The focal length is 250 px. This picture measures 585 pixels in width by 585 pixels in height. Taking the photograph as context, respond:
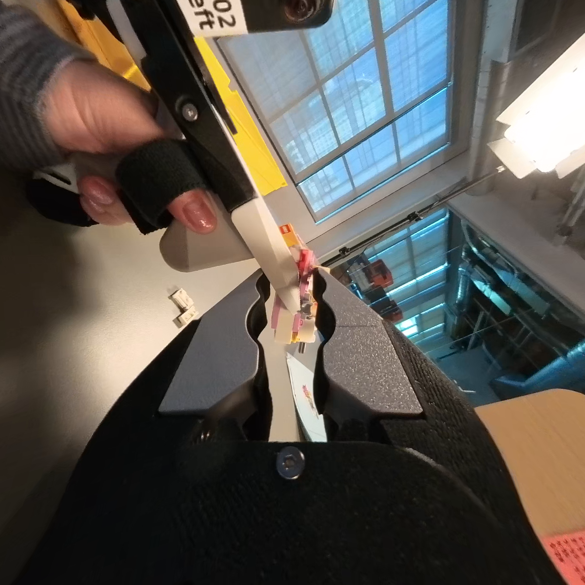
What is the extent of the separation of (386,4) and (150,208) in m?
3.42

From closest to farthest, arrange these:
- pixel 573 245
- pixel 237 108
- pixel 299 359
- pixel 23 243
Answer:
pixel 23 243 < pixel 299 359 < pixel 237 108 < pixel 573 245

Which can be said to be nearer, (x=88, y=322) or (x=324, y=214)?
(x=88, y=322)

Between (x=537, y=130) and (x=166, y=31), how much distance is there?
120.3 cm

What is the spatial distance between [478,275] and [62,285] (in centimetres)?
513.1

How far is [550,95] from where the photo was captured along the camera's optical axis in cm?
77.7

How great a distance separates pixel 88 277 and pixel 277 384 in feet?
0.67

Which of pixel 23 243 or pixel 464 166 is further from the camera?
pixel 464 166

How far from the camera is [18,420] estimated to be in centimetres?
9.0

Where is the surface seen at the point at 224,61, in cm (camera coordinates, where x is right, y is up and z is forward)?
(-60.4, 204.4, 216.8)

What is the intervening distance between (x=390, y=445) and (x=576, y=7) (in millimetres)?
3322

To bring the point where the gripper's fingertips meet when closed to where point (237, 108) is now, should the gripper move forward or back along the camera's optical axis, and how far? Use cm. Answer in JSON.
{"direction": "forward", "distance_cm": 33.0}

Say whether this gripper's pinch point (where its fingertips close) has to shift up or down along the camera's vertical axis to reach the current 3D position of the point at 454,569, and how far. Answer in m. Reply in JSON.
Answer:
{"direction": "down", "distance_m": 0.056}

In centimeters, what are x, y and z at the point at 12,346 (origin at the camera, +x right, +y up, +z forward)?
(-11.2, -2.1, 9.8)

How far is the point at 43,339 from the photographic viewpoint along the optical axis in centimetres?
10.8

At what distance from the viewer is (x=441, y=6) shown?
90.43 inches

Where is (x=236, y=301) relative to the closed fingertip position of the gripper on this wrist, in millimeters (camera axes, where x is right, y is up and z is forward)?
(-24, -17, -48)

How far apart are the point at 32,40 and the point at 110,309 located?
0.12 m

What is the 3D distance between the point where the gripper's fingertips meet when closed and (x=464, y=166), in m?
4.21

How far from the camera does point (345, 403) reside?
0.07 meters

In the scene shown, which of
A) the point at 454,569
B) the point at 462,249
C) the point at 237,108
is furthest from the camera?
the point at 462,249

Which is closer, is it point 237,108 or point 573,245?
point 237,108

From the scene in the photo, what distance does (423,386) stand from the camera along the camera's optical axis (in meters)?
0.07

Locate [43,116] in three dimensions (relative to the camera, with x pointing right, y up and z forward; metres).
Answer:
(-0.099, 0.070, 0.098)

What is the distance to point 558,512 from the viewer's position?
315 millimetres

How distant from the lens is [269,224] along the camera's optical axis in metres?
0.12

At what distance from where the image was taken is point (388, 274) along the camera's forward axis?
425.1 cm
